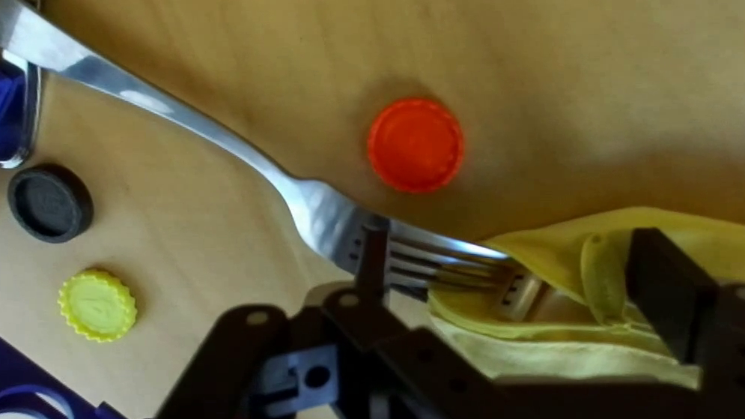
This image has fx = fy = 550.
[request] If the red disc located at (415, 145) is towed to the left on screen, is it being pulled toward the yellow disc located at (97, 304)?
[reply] yes
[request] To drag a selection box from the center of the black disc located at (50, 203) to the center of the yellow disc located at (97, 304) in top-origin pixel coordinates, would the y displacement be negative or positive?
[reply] positive
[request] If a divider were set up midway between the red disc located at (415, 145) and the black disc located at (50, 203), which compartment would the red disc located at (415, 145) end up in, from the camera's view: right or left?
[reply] right
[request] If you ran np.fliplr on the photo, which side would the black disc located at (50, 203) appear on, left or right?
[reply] right
